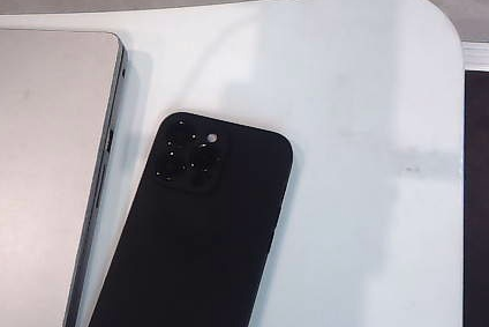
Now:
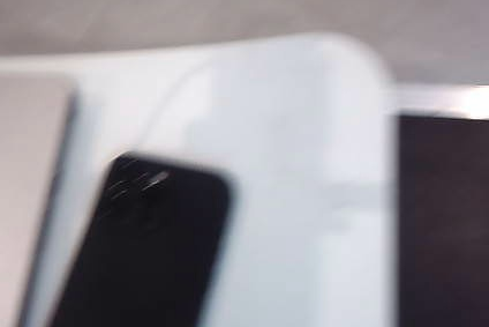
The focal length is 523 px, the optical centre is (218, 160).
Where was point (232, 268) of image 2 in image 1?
[288, 232]
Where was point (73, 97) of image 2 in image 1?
[122, 54]
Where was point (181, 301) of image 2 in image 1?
[238, 263]
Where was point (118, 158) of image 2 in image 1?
[168, 118]
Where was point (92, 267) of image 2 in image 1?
[147, 228]
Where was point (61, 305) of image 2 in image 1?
[117, 265]
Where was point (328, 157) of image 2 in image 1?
[390, 118]
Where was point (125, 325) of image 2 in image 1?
[181, 286]
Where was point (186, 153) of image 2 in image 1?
[239, 112]
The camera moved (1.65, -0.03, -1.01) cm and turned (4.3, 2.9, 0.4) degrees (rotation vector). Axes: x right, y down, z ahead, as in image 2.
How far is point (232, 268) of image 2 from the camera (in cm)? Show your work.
Match in image 1: (288, 232)
Lens distortion: small
Without the rotation = (288, 232) rotated by (-4.3, -2.9, -0.4) degrees = (263, 272)
Parallax in x = 263 - 232 = 31 px
Pixels from centre = 263 - 218 = 45 px
Depth = (focal length × move right - pixels from centre × move ahead) / parallax = (523 × 1.65 - 45 × (-1.01)) / 31 = (862.95 - (-45.45)) / 31 = 908.4 / 31 = 29.3 cm
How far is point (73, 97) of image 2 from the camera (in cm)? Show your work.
Match in image 1: (122, 54)
Lens distortion: small
Without the rotation = (122, 54) rotated by (-4.3, -2.9, -0.4) degrees = (95, 94)
Parallax in x = 95 - 73 = 22 px
Pixels from centre = 95 - 218 = -123 px
Depth = (focal length × move right - pixels from centre × move ahead) / parallax = (523 × 1.65 - (-123) × (-1.01)) / 22 = (862.95 - 124.23) / 22 = 738.72 / 22 = 33.6 cm
